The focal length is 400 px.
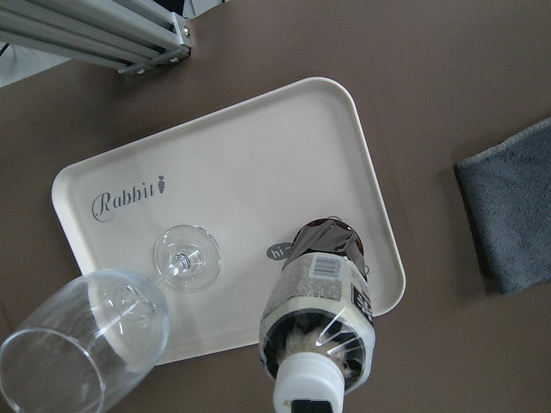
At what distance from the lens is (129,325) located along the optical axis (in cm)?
22.7

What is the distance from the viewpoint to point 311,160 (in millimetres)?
358

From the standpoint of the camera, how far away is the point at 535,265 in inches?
13.11

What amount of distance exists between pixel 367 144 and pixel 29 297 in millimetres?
395

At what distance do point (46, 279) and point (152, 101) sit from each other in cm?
22.8

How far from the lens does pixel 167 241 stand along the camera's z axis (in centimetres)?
39.4

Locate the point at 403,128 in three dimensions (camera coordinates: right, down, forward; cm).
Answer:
(10.9, -6.6, 34.1)

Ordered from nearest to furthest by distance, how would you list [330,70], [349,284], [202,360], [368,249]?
[349,284] < [330,70] < [368,249] < [202,360]

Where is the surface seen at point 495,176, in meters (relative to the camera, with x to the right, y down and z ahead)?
(0.178, -0.023, 0.324)

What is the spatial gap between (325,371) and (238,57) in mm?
281

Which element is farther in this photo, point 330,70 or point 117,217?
point 117,217

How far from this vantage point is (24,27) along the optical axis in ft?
0.67

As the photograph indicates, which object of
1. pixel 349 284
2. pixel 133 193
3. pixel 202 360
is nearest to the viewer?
pixel 349 284

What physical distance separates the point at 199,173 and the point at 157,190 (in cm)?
4.7

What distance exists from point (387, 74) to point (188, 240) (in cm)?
23.7

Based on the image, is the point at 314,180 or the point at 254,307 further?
the point at 254,307

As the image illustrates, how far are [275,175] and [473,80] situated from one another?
18.3 centimetres

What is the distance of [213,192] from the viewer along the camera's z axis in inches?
14.90

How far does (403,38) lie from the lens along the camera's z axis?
12.87 inches

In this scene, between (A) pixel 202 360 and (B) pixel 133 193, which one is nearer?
(B) pixel 133 193

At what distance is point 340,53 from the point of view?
337mm

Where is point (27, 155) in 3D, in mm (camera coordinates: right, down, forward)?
(-252, -51, 403)

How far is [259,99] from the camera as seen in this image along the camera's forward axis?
0.35m
